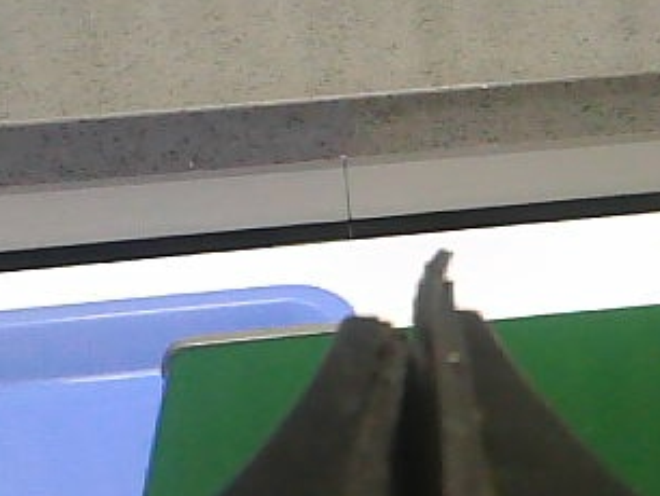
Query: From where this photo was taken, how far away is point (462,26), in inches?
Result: 25.4 inches or so.
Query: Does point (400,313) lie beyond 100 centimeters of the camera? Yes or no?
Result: No.
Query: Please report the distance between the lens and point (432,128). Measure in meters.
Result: Around 0.586 meters.
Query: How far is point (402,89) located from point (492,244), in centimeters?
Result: Estimated: 10.8 centimeters.
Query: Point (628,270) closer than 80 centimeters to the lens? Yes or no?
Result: Yes.
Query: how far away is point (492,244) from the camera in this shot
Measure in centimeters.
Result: About 61.2 centimeters.
